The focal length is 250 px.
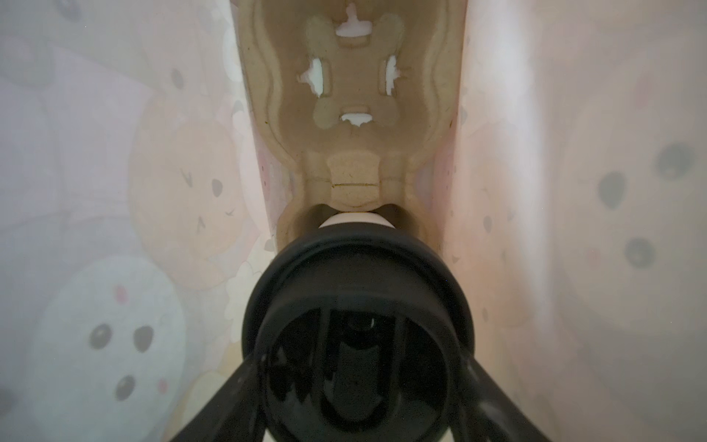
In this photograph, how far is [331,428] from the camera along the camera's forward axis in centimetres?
7.4

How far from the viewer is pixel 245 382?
7.6 centimetres

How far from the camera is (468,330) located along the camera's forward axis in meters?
0.08

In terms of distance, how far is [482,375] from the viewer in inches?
2.94

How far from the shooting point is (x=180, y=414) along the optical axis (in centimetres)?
10.7

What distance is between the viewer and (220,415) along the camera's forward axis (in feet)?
0.21

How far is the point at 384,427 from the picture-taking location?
73mm

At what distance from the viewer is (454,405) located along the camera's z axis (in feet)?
0.24

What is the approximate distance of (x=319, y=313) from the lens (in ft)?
0.23
